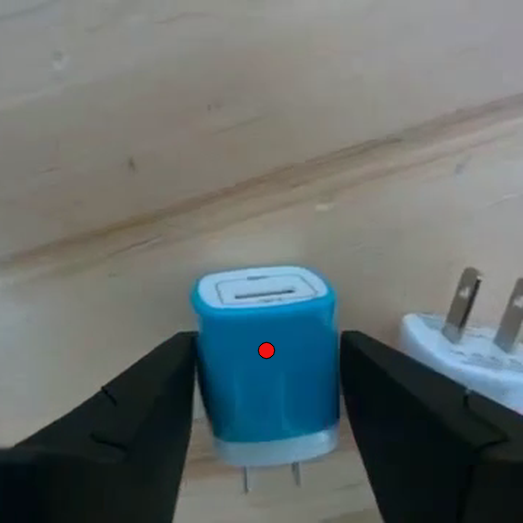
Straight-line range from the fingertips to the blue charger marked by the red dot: 0.7 in.
